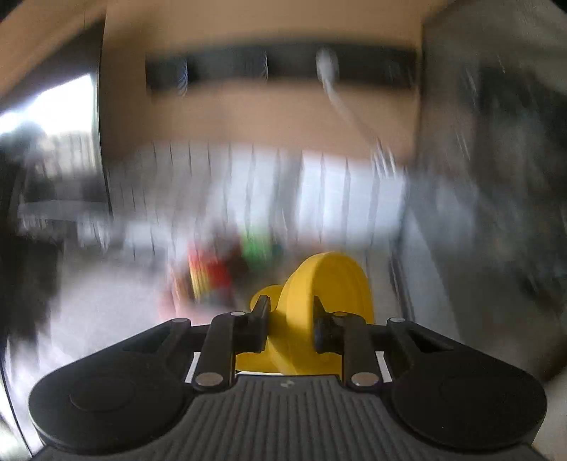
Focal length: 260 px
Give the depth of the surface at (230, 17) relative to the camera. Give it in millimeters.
350 millimeters.
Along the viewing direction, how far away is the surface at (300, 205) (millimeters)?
495 millimeters.
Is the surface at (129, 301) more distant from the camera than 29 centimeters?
Yes.
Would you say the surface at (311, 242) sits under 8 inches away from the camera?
No.
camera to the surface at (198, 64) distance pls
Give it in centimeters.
39.5 centimeters.
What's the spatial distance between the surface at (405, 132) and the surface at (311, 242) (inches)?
9.9 inches.
